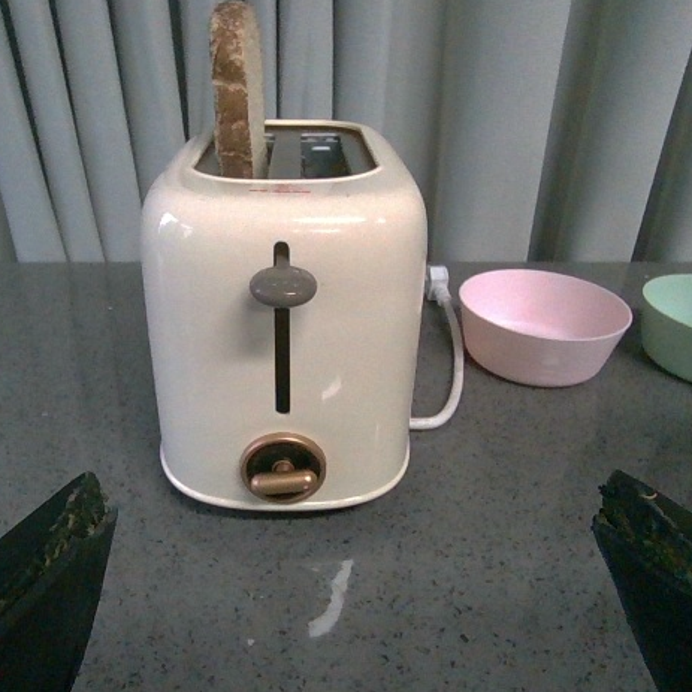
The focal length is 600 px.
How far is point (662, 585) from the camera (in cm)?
8.3
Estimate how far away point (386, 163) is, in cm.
28.3
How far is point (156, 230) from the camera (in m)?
0.237
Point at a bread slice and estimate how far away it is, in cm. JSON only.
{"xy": [235, 33], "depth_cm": 27.6}
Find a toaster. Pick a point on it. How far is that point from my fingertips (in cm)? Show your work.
Where the fingertips would meet: pixel (341, 481), depth ≈ 10.2 cm
Toaster: pixel (284, 278), depth ≈ 21.0 cm
Forward = object depth - fingertip depth = 21.0 - 10.2 = 10.8 cm
Right of the fingertips ≈ -1.1 cm
Down from the fingertips ≈ -4.8 cm
Total distance = sqrt(forward^2 + right^2 + down^2) = sqrt(10.8^2 + (-1.1)^2 + (-4.8)^2) = 11.9 cm
